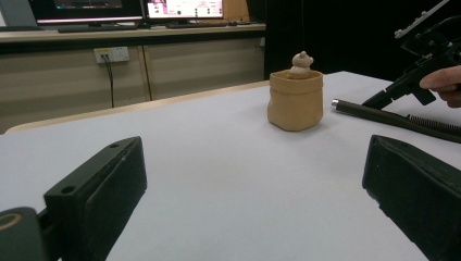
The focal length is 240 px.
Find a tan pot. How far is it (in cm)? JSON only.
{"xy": [295, 107], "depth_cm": 32.8}
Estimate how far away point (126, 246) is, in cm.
18.1
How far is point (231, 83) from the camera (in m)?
1.723
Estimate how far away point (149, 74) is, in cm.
144.3
